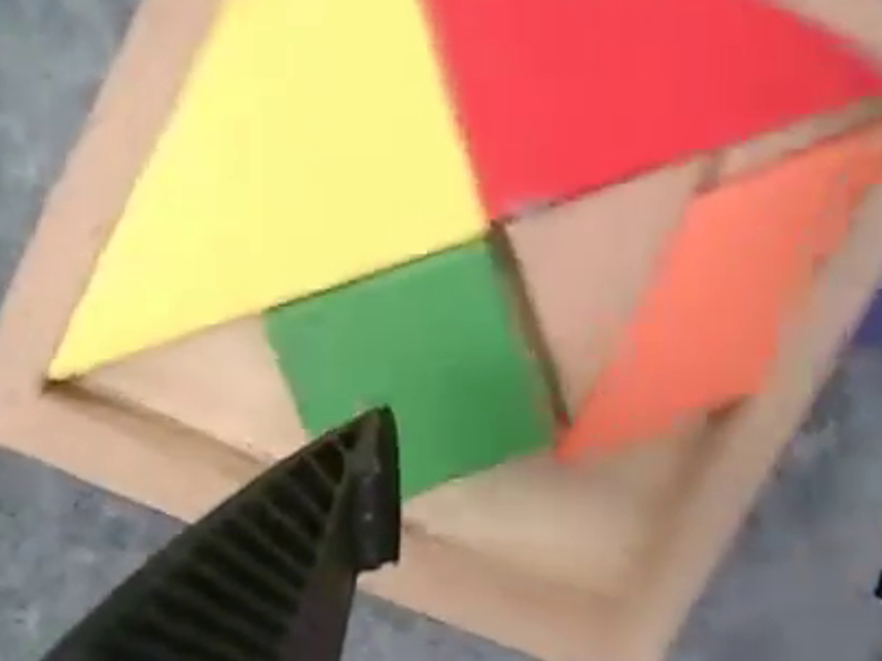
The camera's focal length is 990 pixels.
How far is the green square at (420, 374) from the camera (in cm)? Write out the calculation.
Actual size ≈ 3.7 cm
Opposite edges: (300, 418), (531, 335)
Apparent size = √((531 - 300)² + (418 - 335)²) = 245 px
Depth = focal length · actual size / apparent size = 990 · 3.7 / 245 = 15.0 cm
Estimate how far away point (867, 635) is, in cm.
18.3
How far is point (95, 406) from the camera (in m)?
0.148
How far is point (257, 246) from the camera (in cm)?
14.3
